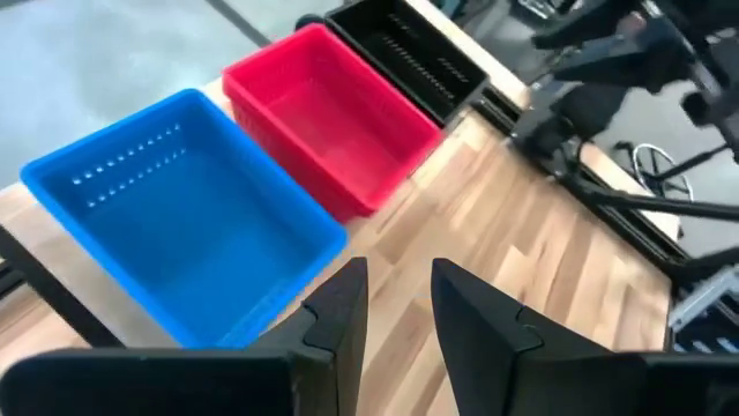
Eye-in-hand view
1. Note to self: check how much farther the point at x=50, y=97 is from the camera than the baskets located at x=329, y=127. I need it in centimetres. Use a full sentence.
In this image, the point at x=50, y=97 is behind the baskets located at x=329, y=127 by roughly 88.6 cm.
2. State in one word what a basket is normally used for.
Storage
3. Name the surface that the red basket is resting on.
A wooden tabletop
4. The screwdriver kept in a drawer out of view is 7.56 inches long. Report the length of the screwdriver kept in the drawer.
The screwdriver is 7.56 inches long.
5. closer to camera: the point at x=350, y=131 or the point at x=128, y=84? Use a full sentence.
In the depth comparison of the point at x=350, y=131 and the point at x=128, y=84, the closer one is the point at x=350, y=131.
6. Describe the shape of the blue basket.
It is rectangular with an open top and rounded corners.
